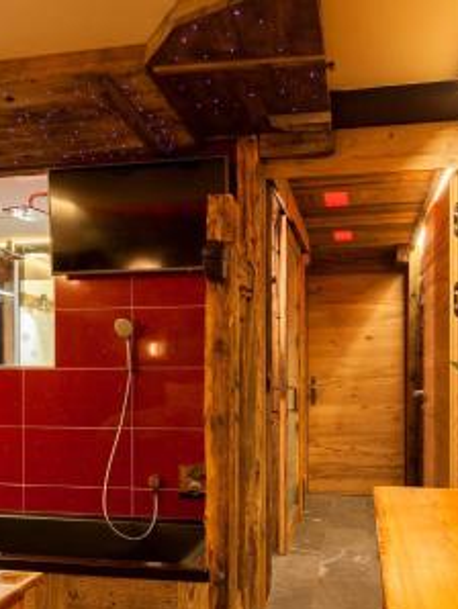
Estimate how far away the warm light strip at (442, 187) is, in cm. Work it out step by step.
Edges: (455, 167), (427, 206)
Actual size ≈ 27.1 cm
Size in the image = √((455 − 427)² + (206 − 167)²) = 48 px
Focal length ≈ 740 px
Distance from the camera = focal length × actual size ÷ size in the image = 740 × 27.1 ÷ 48 = 417.8 cm
